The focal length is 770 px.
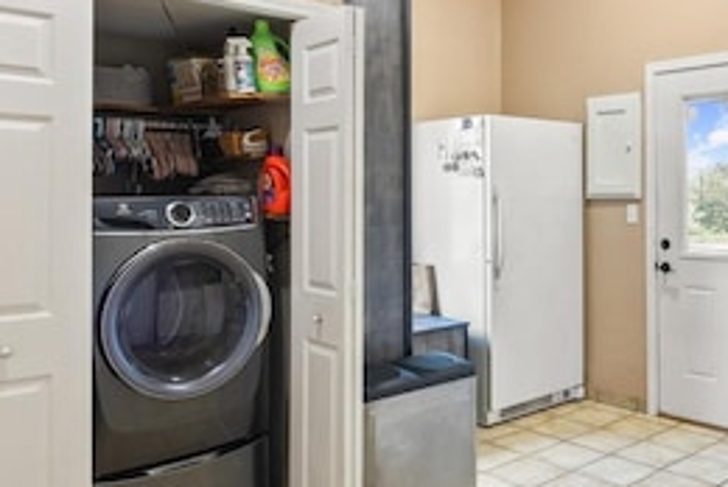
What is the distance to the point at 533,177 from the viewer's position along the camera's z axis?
14.2 ft

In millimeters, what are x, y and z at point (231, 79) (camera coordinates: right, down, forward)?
(-463, -617, 2991)

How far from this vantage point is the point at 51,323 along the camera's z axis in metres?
2.49

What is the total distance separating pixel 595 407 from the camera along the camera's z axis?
452 cm

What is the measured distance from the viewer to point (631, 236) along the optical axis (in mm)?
4356

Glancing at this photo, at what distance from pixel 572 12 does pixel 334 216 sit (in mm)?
2761

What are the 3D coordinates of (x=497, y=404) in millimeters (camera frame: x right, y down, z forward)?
(768, 894, 4244)

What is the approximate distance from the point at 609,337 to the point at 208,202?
2.70 metres

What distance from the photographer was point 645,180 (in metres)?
4.23

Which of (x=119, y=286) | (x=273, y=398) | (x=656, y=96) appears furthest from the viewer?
(x=656, y=96)

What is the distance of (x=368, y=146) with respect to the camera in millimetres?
2943

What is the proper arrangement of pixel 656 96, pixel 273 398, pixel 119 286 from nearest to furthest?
pixel 119 286, pixel 273 398, pixel 656 96

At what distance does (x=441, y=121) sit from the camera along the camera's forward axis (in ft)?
14.5

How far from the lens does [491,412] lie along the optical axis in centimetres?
425

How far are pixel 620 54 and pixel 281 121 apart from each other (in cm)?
227

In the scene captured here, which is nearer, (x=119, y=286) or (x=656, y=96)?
(x=119, y=286)

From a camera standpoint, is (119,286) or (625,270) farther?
(625,270)

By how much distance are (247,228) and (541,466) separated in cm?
183

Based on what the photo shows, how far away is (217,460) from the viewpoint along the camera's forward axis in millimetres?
2959

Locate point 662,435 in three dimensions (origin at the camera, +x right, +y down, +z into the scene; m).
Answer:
(1.62, 1.04, 3.94)

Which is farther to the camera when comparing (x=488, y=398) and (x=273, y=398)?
(x=488, y=398)

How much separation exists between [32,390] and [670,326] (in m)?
3.16

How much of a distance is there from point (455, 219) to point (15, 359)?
248cm
